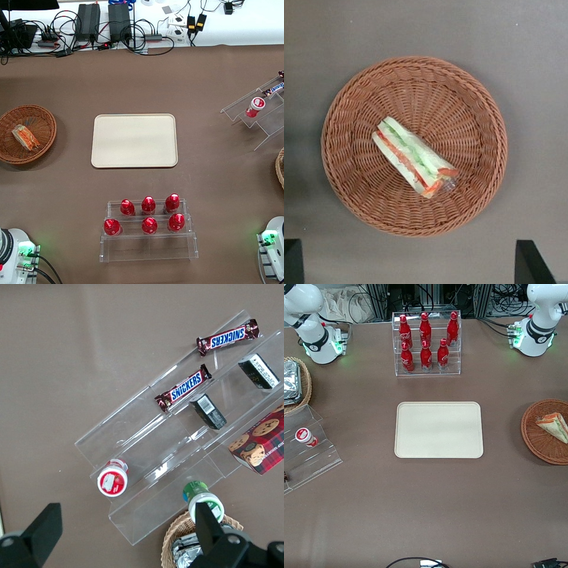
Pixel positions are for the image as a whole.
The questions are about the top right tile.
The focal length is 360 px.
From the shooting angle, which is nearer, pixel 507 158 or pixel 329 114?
pixel 329 114

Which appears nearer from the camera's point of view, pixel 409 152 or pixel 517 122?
pixel 409 152

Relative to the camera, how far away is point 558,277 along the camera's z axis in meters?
0.669

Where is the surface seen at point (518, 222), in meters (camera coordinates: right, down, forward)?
(0.167, 0.145, 0.649)

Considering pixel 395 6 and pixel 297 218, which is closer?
pixel 395 6

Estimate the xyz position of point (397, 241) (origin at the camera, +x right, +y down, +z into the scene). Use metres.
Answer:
(-0.051, 0.182, 0.672)

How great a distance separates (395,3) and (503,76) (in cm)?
21.1

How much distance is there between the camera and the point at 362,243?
67.7 cm

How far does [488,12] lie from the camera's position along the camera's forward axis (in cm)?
56.8

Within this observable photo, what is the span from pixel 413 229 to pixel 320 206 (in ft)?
0.589

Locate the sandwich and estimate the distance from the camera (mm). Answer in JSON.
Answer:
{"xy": [413, 156], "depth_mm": 533}

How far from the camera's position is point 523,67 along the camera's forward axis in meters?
0.585

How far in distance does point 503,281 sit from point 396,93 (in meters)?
0.400

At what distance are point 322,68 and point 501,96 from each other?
302 mm

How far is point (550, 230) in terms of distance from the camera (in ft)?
2.128

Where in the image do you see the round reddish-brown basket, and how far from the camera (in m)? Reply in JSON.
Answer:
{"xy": [353, 181], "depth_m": 0.618}

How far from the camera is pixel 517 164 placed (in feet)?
2.046

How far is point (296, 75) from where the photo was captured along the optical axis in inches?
24.01

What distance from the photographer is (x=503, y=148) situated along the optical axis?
55.9cm
